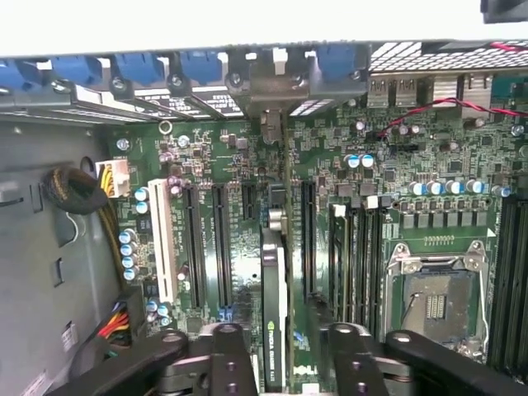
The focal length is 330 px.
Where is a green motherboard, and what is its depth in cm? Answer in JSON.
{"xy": [413, 172], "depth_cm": 22.4}
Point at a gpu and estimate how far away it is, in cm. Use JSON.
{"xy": [272, 289], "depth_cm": 14.6}
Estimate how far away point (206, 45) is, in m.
0.070
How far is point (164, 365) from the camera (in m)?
0.087
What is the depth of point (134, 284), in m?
0.235
